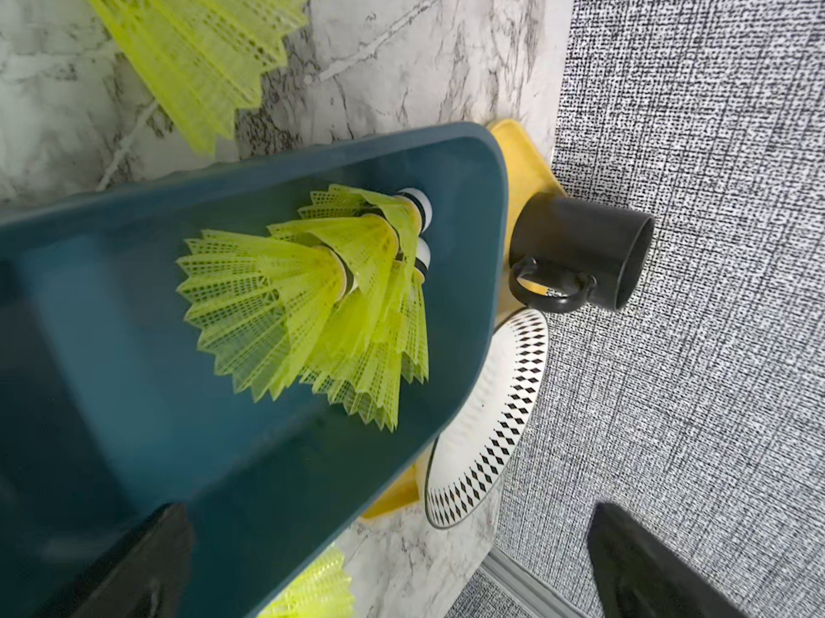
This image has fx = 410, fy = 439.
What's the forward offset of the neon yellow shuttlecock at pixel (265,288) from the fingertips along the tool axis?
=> Roughly 8 cm.
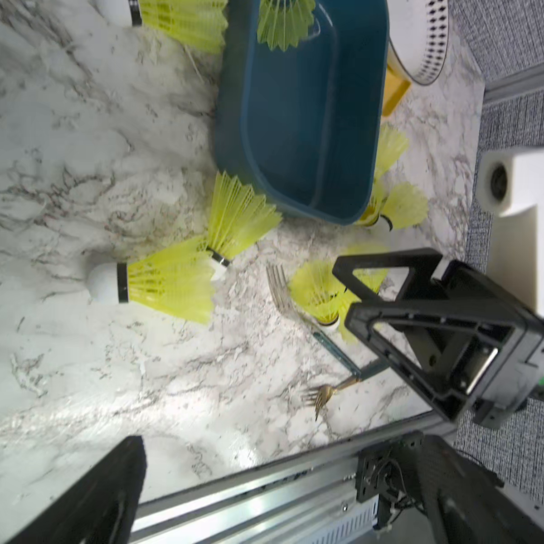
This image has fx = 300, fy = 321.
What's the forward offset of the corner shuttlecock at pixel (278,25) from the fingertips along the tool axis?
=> Roughly 29 cm.
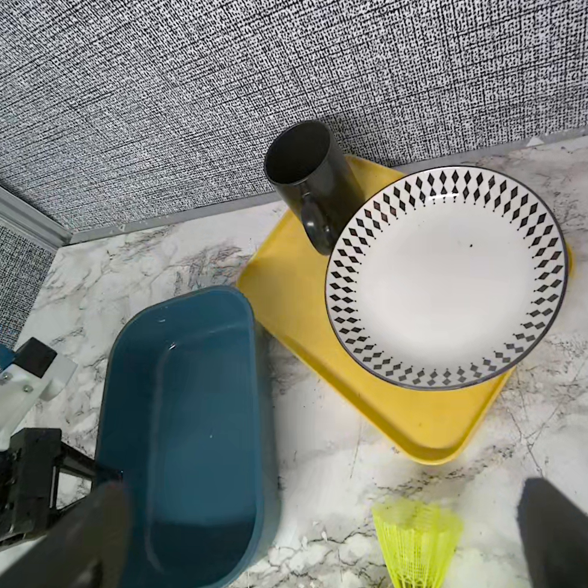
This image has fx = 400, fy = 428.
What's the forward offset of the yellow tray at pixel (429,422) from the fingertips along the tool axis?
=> Roughly 19 cm.
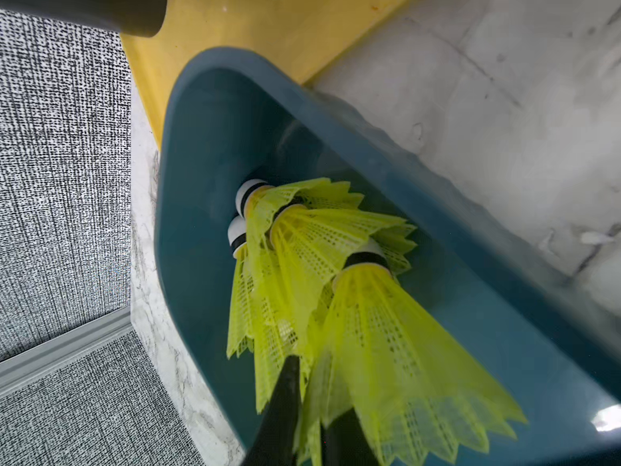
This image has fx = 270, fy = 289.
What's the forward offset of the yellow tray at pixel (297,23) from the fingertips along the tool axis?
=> Roughly 10 cm.
